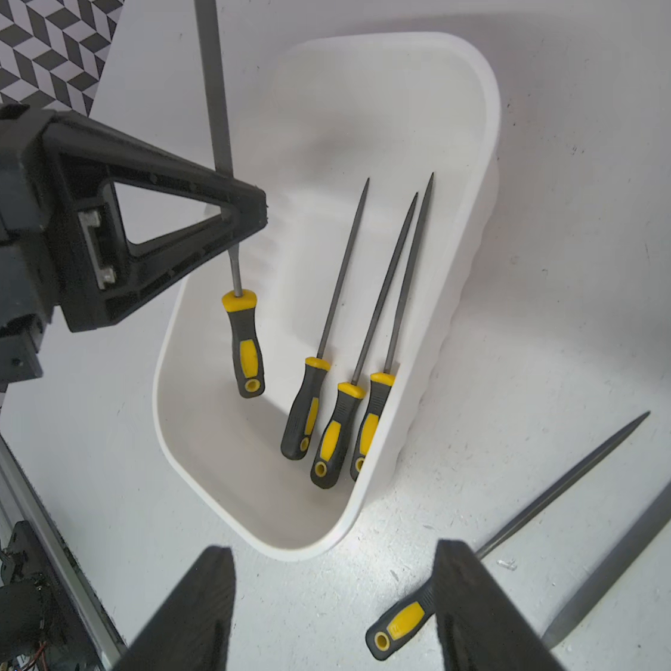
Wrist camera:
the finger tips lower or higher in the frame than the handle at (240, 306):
Lower.
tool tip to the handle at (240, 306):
13.1 cm.
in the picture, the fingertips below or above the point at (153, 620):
Above.
